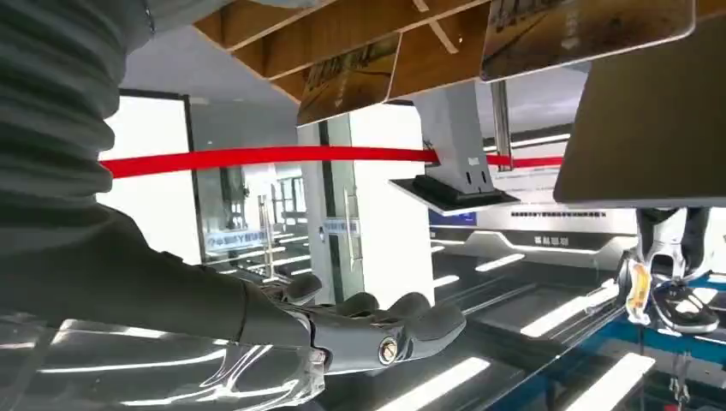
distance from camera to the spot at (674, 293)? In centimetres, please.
169.9 cm
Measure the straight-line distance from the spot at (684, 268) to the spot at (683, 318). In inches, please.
15.2 in
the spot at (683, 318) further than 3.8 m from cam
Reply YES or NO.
NO
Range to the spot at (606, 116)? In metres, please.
0.153 m
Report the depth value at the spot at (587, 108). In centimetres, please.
16.0 cm
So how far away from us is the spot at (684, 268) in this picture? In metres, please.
1.482 m
